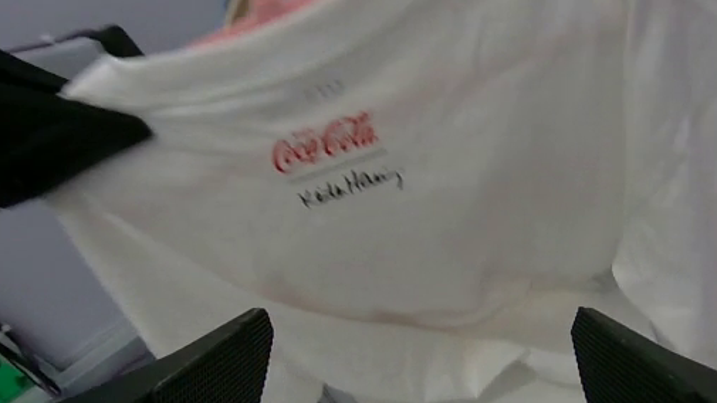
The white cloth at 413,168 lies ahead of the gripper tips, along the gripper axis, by 164 millimeters.
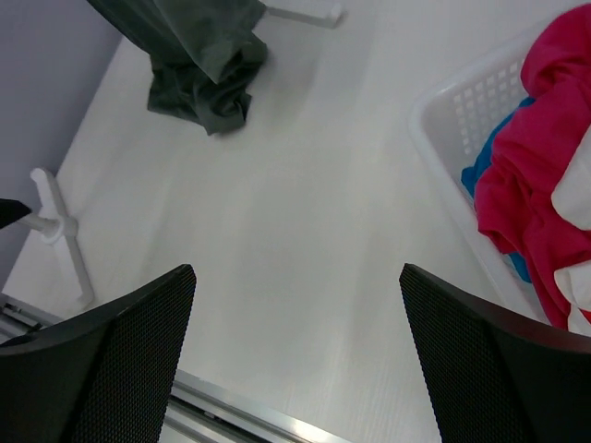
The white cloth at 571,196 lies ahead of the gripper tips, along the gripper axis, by 65 millimeters.
